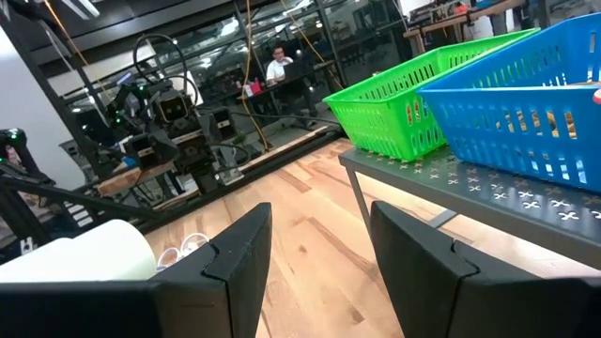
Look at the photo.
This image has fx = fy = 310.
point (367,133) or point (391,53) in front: Point (367,133)
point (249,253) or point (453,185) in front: Point (249,253)
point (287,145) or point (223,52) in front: Point (287,145)
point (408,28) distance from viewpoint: 137.7 inches
